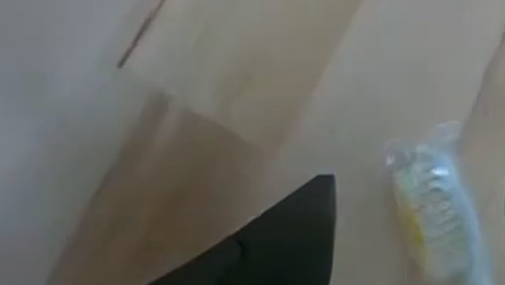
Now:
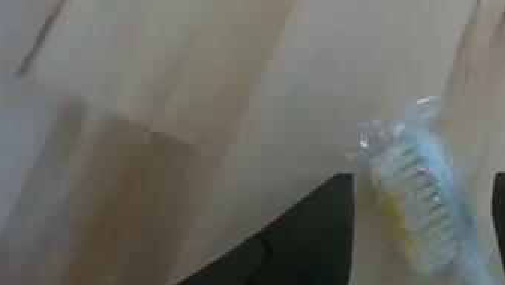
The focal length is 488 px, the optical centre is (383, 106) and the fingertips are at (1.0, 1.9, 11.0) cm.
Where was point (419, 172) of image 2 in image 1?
[436, 188]
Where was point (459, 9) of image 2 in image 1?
[485, 45]
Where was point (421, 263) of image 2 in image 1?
[435, 269]
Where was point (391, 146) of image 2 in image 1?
[414, 162]
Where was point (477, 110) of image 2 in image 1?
[494, 140]
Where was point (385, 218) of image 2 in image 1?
[404, 227]
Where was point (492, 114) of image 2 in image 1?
out of view
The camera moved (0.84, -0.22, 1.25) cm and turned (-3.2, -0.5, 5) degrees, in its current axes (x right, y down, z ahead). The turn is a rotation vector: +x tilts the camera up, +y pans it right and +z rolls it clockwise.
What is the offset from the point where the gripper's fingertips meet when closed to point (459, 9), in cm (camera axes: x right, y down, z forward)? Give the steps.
In image 1: (485, 45)
Lens distortion: small
With the camera's turn undone = (485, 45) rotated by (3.2, 0.5, -5) degrees = (483, 8)
Shift in x = 483 − 459 = 24 px
Pixels from centre = 483 − 383 = 100 px
Depth = (focal length × move right − pixels from centre × move ahead) / shift = (488 × 0.84 − 100 × 1.25) / 24 = (409.92 − 125) / 24 = 284.92 / 24 = 11.9 cm
Right of the camera = (x − centre x) × depth / focal length = (459 − 383) × 11.9 / 488 = 1.9 cm
Down from the camera = (y − centre y) × depth / focal length = (9 − 106) × 11.9 / 488 = -2.4 cm
From the fingertips = (right, down, depth) − fingertips = (1.9, -2.4, 11.9) − (1.0, 1.9, 11.0) = (0.9, -4.3, 0.9) cm
If I closed now, would that point be between the fingertips? no
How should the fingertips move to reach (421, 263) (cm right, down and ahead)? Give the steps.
In image 1: (435, 269)
Lens distortion: small
With the camera's turn undone = (435, 269) rotated by (3.2, 0.5, -5) degrees = (451, 234)
Shift in x = 451 − 421 = 30 px
Pixels from centre = 451 − 383 = 68 px
Depth = (focal length × move right − pixels from centre × move ahead) / shift = (488 × 0.84 − 68 × 1.25) / 30 = (409.92 − 85) / 30 = 324.92 / 30 = 10.8 cm
Right of the camera = (x − centre x) × depth / focal length = (421 − 383) × 10.8 / 488 = 0.8 cm
Down from the camera = (y − centre y) × depth / focal length = (263 − 106) × 10.8 / 488 = 3.5 cm
From the fingertips = (right, down, depth) − fingertips = (0.8, 3.5, 10.8) − (1.0, 1.9, 11.0) = (-0.2, 1.6, -0.2) cm
If I closed now, would that point be between the fingertips? maybe
